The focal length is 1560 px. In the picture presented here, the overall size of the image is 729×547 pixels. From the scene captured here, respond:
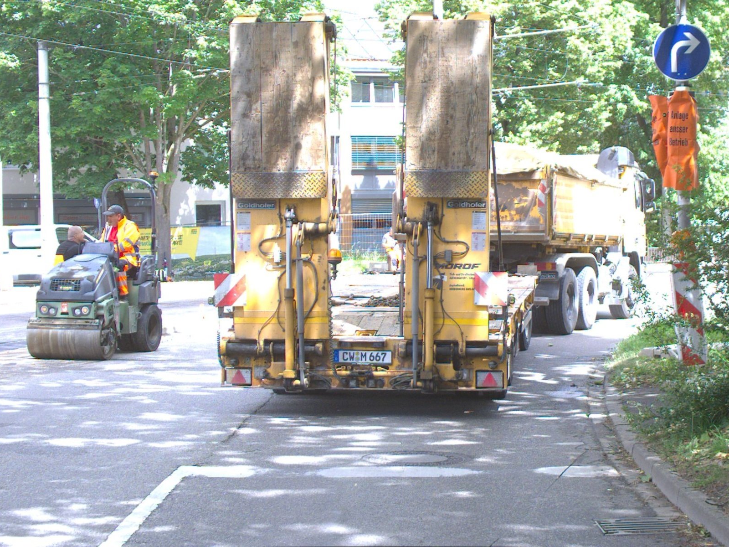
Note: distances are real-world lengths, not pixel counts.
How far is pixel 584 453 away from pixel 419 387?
2.10 metres

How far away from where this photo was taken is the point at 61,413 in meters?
14.2

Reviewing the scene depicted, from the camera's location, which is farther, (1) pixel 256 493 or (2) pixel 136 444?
(2) pixel 136 444

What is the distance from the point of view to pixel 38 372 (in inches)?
720

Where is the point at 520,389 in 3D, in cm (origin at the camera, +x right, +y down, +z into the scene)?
(151, 113, 1520)

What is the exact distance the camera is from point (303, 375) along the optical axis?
13275 millimetres

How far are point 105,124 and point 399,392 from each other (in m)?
33.0

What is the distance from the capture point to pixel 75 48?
48910 millimetres

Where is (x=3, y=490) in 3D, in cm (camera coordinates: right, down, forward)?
(-227, 135, 985)

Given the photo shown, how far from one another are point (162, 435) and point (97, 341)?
703cm

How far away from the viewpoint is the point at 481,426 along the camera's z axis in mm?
13355

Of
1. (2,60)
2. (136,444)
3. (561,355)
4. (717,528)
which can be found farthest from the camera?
(2,60)

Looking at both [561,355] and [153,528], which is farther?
[561,355]

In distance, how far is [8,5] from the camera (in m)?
43.9

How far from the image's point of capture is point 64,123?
44097 mm

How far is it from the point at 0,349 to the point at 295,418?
359 inches

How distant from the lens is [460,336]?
13106 mm

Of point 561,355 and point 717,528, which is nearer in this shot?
point 717,528

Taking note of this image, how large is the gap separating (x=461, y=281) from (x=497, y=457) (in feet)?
6.76

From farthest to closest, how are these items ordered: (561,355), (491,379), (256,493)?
1. (561,355)
2. (491,379)
3. (256,493)

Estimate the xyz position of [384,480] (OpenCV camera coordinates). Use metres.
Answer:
(0.13, 1.35, 10.25)

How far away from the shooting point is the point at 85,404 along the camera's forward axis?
14941 millimetres

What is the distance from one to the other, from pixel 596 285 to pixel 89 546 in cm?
1859
